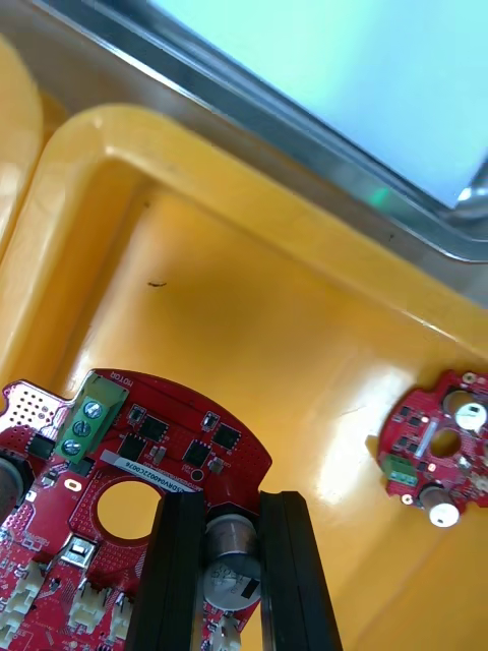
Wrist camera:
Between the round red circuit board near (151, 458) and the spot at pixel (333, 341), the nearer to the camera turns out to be the round red circuit board near (151, 458).
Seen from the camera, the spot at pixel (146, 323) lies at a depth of 20.2 cm.
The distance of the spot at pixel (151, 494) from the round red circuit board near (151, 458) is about 14.6 cm.
